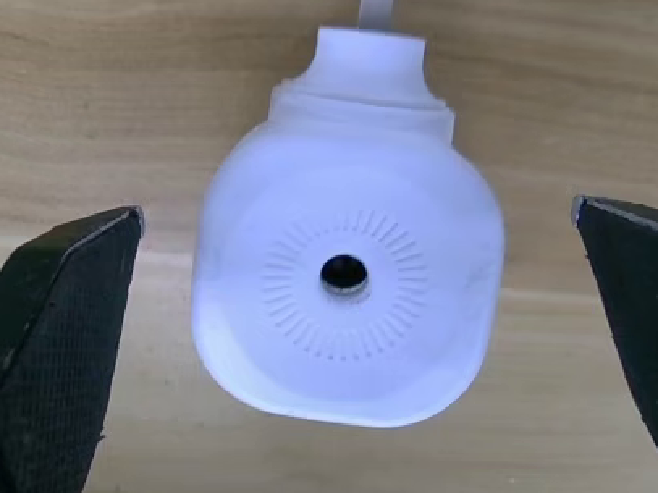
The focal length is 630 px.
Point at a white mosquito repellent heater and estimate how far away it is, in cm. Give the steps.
Position in the image: (351, 251)
Opposite edges: (224, 166), (499, 207)
Size in pixels = √((499 − 224)² + (207 − 166)²) = 278 px
Physical size ≈ 4.3 cm
Distance = focal length × physical size ÷ size in pixels = 630 × 4.3 ÷ 278 = 9.7 cm
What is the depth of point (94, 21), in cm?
15.1
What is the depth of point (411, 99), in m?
0.098
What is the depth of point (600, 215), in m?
0.101
